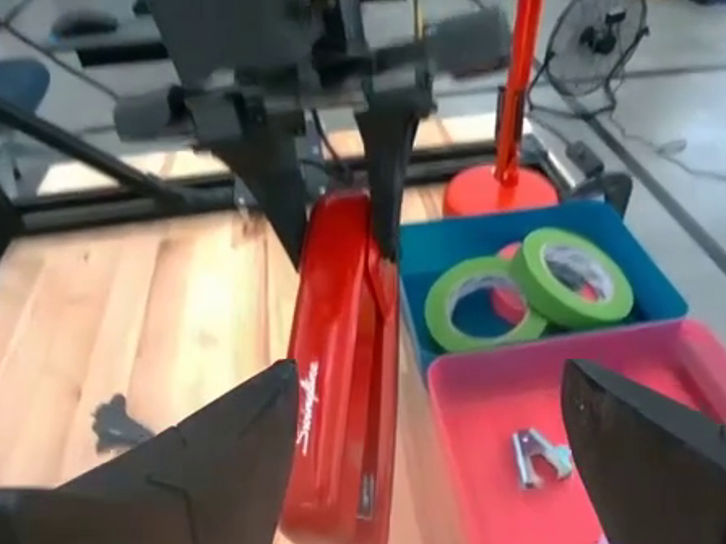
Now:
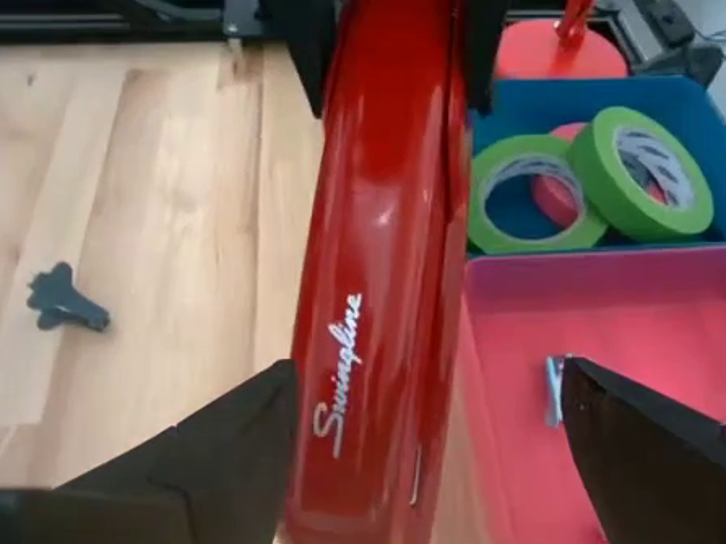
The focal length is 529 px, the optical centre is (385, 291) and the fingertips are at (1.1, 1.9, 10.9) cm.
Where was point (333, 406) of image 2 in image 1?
[303, 426]
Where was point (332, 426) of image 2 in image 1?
[301, 438]
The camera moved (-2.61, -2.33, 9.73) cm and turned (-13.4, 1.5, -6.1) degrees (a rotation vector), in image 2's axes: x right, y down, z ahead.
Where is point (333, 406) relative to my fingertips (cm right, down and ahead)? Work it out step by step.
Match in image 1: (303, 426)
Lens distortion: small
Without the rotation = (303, 426) rotated by (13.4, -1.5, 6.1) degrees = (284, 290)
Shift in y = 290 − 406 = -116 px
Pixels from centre = 290 − 291 = -1 px
Depth = (focal length × move down − pixels from centre × move ahead) / shift = (529 × (-2.33) − (-1) × 9.73) / (-116) = (-1232.57 − (-9.73)) / (-116) = -1222.84 / (-116) = 10.5 cm
Right of the camera = (x − centre x) × depth / focal length = (333 − 385) × 10.5 / 529 = -1.0 cm
Down from the camera = (y − centre y) × depth / focal length = (406 − 291) × 10.5 / 529 = 2.3 cm
Offset = (right, down, depth) − fingertips = (-1.0, 2.3, 10.5) − (1.1, 1.9, 10.9) = (-2.1, 0.4, -0.4) cm
If I closed now, would that point be between the fingertips? maybe
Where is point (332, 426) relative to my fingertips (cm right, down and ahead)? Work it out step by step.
Match in image 1: (301, 438)
Lens distortion: small
Without the rotation = (301, 438) rotated by (13.4, -1.5, 6.1) degrees = (282, 301)
Shift in y = 301 − 426 = -125 px
Pixels from centre = 301 − 291 = 10 px
Depth = (focal length × move down − pixels from centre × move ahead) / shift = (529 × (-2.33) − 10 × 9.73) / (-125) = (-1232.57 − 97.3) / (-125) = -1329.87 / (-125) = 10.6 cm
Right of the camera = (x − centre x) × depth / focal length = (332 − 385) × 10.6 / 529 = -1.1 cm
Down from the camera = (y − centre y) × depth / focal length = (426 − 291) × 10.6 / 529 = 2.7 cm
Offset = (right, down, depth) − fingertips = (-1.1, 2.7, 10.6) − (1.1, 1.9, 10.9) = (-2.2, 0.8, -0.3) cm
If I closed now, would that point be between the fingertips? maybe
